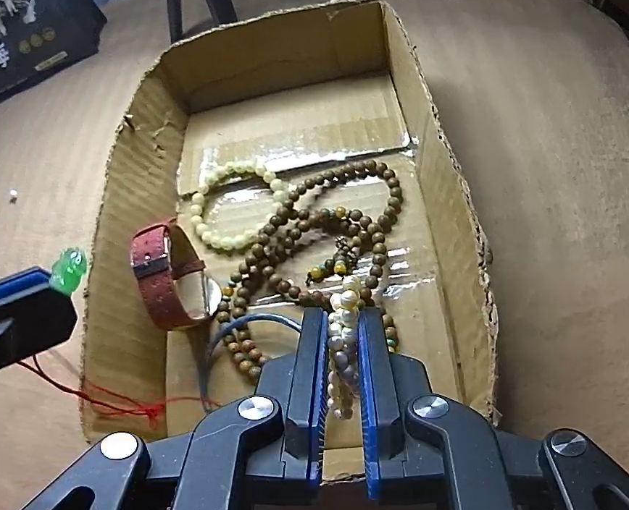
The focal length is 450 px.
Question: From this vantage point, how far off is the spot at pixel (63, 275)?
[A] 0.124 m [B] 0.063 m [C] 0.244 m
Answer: A

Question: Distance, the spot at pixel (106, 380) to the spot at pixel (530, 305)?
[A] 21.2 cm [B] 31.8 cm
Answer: A

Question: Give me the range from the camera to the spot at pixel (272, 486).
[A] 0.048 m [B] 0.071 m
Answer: B

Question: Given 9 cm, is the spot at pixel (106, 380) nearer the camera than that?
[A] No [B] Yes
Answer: A

